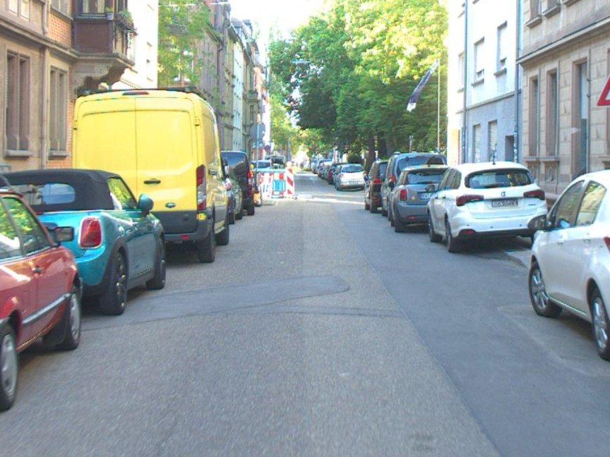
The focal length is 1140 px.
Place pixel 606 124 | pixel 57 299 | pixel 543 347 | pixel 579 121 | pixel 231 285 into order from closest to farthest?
pixel 57 299 → pixel 543 347 → pixel 231 285 → pixel 606 124 → pixel 579 121

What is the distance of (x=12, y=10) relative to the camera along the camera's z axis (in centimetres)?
2358

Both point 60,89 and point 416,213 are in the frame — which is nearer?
point 416,213

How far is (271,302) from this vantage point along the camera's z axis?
40.7ft

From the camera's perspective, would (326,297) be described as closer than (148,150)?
Yes

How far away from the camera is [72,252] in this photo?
374 inches

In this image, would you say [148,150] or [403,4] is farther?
[403,4]

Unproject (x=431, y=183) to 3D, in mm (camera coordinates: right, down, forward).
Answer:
(2853, -979, 25615)

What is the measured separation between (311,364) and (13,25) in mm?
16102

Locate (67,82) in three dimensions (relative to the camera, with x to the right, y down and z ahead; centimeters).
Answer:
(-610, -358, 2929)

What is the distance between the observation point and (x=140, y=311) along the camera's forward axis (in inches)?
464

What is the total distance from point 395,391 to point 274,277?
7375 millimetres

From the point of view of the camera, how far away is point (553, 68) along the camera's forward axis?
2702cm

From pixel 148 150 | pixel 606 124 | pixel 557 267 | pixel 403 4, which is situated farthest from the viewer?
pixel 403 4

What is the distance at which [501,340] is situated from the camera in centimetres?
1015

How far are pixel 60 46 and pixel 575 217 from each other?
1871cm

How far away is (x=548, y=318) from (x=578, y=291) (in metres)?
1.17

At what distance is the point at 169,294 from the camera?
13304 millimetres

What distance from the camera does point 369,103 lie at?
7884 cm

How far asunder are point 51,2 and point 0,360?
2122 cm

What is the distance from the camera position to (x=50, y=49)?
26797mm

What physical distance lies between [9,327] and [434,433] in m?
2.64

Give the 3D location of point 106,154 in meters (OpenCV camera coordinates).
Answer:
(-2.87, -1.02, 16.59)
